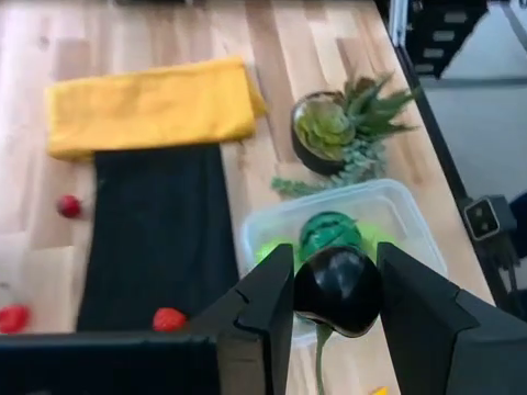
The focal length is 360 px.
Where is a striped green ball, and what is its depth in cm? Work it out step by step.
Position in the image: (328, 233)
Edges: (298, 239), (358, 228)
Size in the image = √((358 - 298)² + (239 - 228)²) = 61 px
True size ≈ 5.7 cm
Depth = focal length × true size / size in the image = 360 × 5.7 / 61 = 33.6 cm
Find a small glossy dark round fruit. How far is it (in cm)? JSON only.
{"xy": [337, 290], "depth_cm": 9.1}
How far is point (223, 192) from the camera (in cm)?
39.9
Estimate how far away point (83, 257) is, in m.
0.358
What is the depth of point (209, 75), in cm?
47.0
